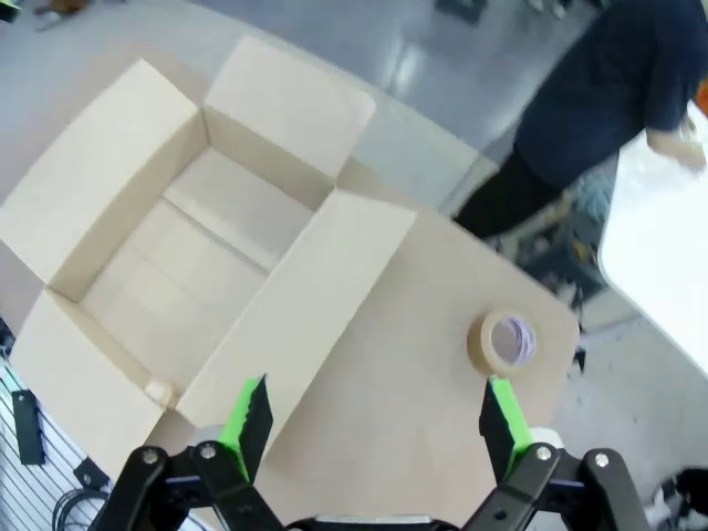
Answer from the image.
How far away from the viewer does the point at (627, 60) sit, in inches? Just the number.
21.5
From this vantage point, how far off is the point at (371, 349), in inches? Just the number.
22.1
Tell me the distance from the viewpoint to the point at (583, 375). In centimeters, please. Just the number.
154.4
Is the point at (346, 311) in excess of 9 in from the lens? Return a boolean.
true
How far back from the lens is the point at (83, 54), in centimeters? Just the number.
169.1
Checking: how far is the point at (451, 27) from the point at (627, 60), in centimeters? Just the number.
206.4
